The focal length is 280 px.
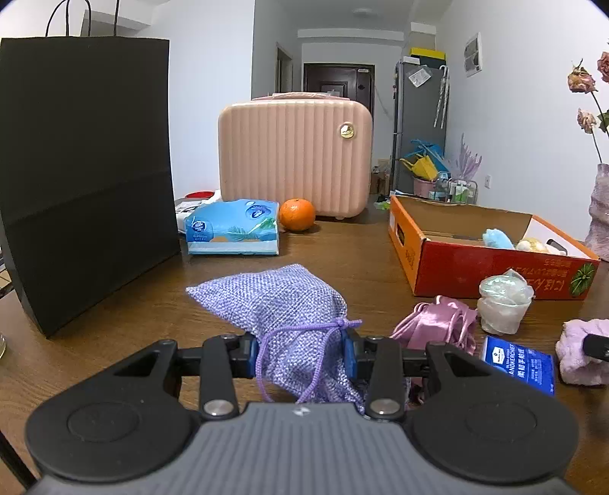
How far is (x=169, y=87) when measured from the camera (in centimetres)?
244.7

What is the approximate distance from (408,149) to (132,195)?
290.8 centimetres

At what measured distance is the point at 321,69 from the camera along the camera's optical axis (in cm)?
399.1

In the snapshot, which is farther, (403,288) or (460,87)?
(460,87)

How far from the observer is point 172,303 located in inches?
11.47

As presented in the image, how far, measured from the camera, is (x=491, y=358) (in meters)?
0.179

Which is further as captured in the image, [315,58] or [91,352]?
[315,58]

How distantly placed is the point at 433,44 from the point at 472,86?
158.1 centimetres

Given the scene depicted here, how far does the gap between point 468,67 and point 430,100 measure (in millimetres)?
768

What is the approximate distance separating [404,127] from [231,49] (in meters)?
1.953

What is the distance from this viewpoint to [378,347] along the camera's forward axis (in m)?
0.097

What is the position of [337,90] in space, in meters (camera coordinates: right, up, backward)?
(0.564, 2.708, -4.115)

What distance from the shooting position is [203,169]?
2783 millimetres

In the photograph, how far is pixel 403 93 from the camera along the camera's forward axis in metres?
2.503

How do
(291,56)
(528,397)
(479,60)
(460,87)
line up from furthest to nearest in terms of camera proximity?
(291,56) > (460,87) > (479,60) > (528,397)

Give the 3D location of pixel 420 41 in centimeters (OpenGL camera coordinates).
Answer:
(150.4, 273.7, -266.1)

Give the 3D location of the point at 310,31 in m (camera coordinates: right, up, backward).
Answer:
(0.114, 3.533, -3.494)

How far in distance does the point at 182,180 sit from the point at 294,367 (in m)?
3.187

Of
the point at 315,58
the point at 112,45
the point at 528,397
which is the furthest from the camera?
the point at 315,58

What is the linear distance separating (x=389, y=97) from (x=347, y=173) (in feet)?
14.478

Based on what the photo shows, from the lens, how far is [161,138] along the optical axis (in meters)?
0.330

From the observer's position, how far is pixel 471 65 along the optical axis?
162.9cm

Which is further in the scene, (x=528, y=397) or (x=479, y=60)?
(x=479, y=60)
